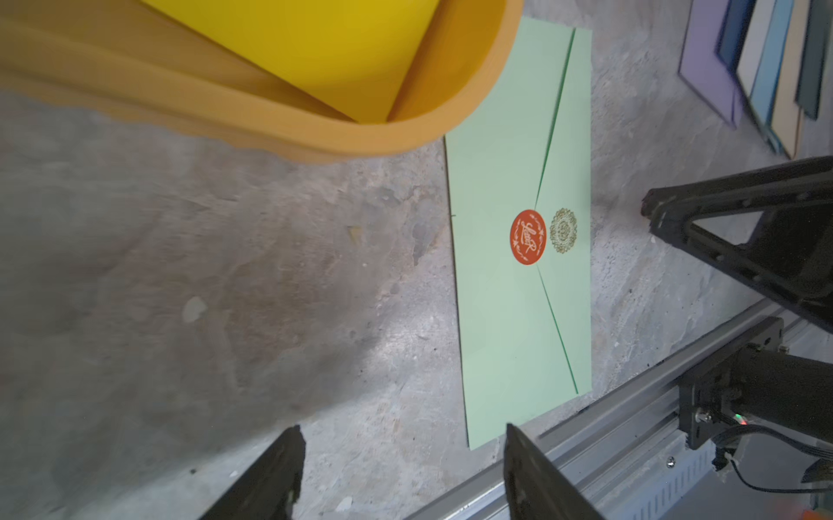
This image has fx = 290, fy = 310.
gripper advance to level with the pale green envelope at (x=525, y=306) (inches):
3.4
the yellow envelope at (x=339, y=47) z-depth (inches):
4.5
the yellow envelope at (x=339, y=47) vert. offset from the tool axis, wrist cam (inches; use signs: + is down):
-4.3
side shift to align with the pale green envelope at (x=525, y=306) (inches; count right as positive):
2.8
